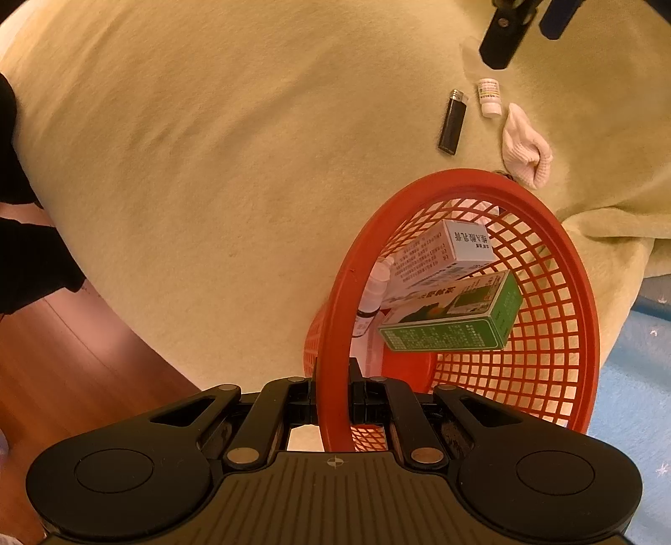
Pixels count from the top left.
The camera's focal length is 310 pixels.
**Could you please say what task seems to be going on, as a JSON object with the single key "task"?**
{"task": "handling a red basket with boxes and a bottle inside"}

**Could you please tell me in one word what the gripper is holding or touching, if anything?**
Basket

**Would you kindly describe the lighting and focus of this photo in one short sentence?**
The lighting is warm and somewhat dim, and the picture is reasonably clear.

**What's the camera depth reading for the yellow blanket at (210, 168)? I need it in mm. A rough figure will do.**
238

